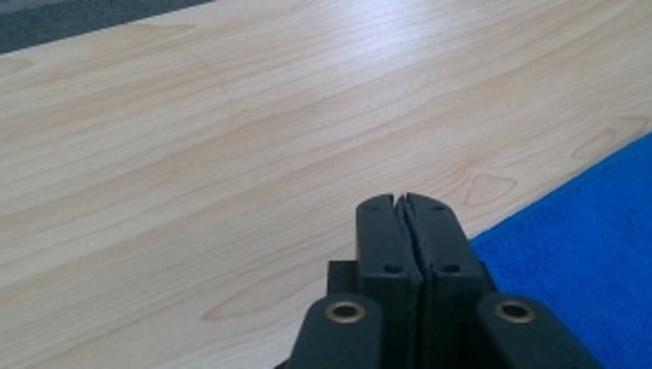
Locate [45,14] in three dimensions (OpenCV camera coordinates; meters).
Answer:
(-0.647, -0.392, 1.155)

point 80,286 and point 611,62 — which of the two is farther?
point 611,62

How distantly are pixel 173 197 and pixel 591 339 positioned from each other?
18.6cm

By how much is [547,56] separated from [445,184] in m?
0.124

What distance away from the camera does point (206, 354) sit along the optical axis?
17.8 cm

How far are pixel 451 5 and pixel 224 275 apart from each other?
0.738 ft

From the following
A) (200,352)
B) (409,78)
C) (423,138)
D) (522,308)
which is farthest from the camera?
(409,78)

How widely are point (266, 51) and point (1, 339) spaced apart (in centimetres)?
18.3

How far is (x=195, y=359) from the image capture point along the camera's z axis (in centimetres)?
17.6

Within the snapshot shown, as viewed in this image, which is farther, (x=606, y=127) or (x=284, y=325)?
(x=606, y=127)

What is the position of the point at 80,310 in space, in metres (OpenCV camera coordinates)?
(-0.093, 0.048, 0.185)

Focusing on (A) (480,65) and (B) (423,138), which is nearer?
(B) (423,138)

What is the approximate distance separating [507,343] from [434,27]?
0.865 ft

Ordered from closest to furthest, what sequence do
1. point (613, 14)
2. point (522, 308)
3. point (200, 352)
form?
point (522, 308) → point (200, 352) → point (613, 14)

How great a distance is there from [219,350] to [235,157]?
0.297 ft

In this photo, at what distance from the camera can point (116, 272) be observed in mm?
195

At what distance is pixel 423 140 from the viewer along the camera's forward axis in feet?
0.798

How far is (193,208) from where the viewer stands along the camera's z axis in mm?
213

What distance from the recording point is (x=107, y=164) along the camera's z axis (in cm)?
22.4

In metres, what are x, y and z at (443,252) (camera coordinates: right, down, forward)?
(0.022, 0.013, 0.087)

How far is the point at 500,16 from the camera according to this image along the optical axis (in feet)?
1.003

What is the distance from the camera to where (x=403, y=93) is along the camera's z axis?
0.261 m

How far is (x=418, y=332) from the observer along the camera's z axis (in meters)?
0.083
